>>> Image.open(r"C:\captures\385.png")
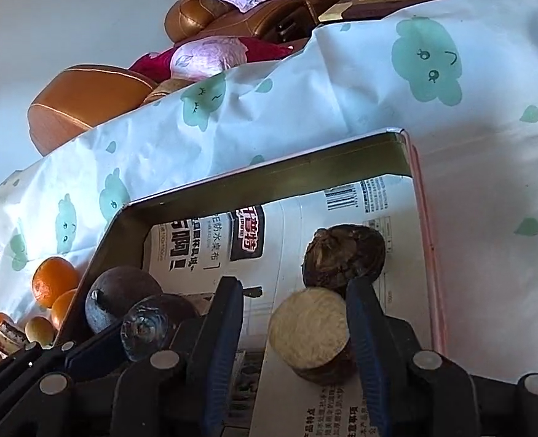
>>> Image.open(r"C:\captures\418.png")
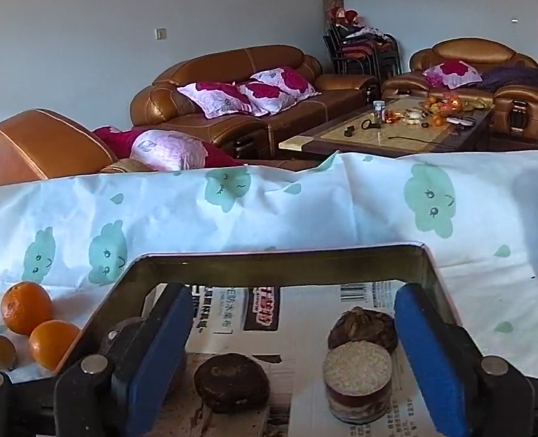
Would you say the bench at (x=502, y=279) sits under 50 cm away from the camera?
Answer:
Yes
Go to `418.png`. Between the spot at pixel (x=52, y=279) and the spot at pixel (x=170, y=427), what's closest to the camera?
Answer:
spot at pixel (x=170, y=427)
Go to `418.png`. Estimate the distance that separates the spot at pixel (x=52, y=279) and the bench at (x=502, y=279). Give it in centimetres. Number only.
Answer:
39.3
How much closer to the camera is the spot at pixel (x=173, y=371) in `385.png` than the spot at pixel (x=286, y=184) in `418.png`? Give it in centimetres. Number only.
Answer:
24.5
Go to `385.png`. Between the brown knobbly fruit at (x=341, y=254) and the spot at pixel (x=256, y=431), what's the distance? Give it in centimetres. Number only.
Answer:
9.1
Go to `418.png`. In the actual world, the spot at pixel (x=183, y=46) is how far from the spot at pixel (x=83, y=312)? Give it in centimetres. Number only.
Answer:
302.0
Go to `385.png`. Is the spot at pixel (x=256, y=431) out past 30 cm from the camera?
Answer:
No
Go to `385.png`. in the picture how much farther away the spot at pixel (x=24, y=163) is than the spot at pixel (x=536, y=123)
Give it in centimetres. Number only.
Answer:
187.3
